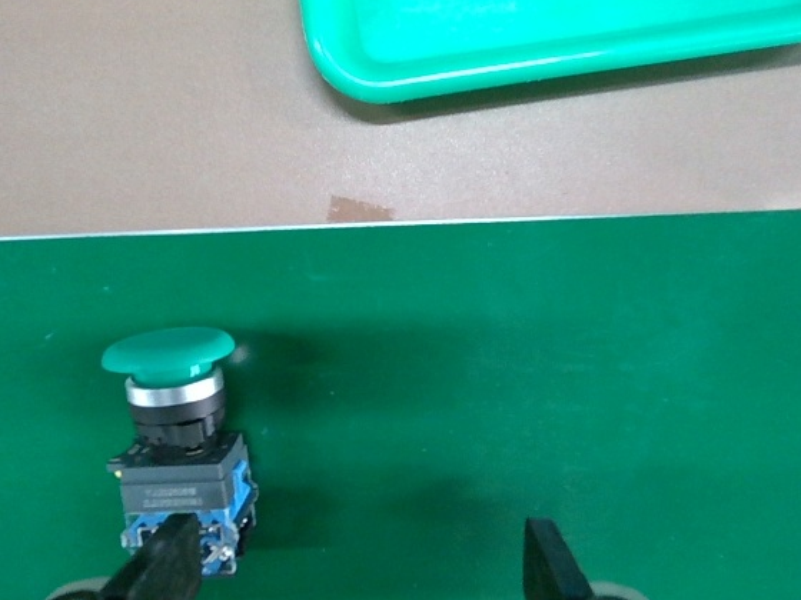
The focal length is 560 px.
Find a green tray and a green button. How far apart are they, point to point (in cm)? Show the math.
Green tray: at (558, 27), depth ≈ 24.1 cm
Green button: at (173, 413), depth ≈ 16.0 cm
Difference in the image plane ≈ 20.7 cm
Depth difference = 24.1 − 16.0 = 8.1 cm
Straight-line distance = √(difference in the image plane² + depth difference²) = √(20.7² + 8.1²) = 22.2 cm
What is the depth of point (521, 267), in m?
0.19
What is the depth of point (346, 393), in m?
0.19
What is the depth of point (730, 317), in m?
0.19
